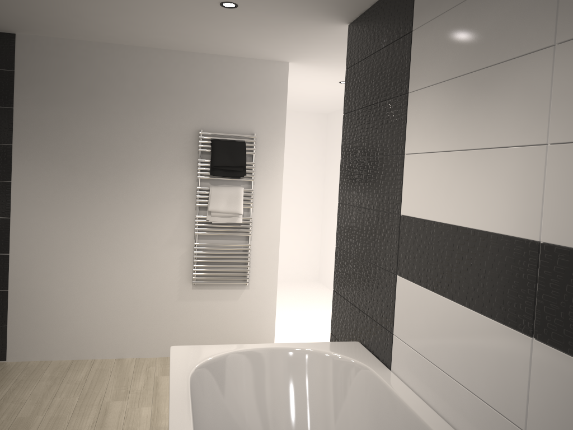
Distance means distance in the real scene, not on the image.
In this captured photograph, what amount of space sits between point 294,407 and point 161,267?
2.01m

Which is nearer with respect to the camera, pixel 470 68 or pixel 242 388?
pixel 470 68

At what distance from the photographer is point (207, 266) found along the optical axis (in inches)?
163

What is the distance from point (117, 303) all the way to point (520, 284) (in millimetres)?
3324

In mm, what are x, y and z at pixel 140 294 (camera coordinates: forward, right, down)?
(4062, -1194, 782)

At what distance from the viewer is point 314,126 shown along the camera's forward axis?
24.3ft

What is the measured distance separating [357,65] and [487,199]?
59.4 inches

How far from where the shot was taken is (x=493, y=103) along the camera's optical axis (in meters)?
1.66

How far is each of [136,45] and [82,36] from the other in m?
0.40

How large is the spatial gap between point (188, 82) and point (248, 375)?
250cm

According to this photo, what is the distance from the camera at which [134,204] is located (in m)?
4.01

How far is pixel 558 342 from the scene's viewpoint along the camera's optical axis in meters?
1.34

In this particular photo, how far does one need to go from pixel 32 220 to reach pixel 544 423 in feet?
12.1

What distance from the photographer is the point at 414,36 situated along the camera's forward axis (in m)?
2.23

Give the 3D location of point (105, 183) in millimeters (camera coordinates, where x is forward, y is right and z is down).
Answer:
(3954, -1443, -122)

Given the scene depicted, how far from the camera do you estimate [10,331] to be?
386 centimetres

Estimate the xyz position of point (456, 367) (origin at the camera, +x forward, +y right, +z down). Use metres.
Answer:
(1.81, 0.62, 0.61)

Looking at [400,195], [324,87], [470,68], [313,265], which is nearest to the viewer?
[470,68]

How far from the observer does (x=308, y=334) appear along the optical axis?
4.95 metres

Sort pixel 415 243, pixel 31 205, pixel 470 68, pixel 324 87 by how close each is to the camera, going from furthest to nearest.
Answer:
1. pixel 324 87
2. pixel 31 205
3. pixel 415 243
4. pixel 470 68

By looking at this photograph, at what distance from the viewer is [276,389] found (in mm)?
2470

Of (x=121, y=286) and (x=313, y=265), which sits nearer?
(x=121, y=286)

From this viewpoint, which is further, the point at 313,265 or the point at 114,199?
the point at 313,265
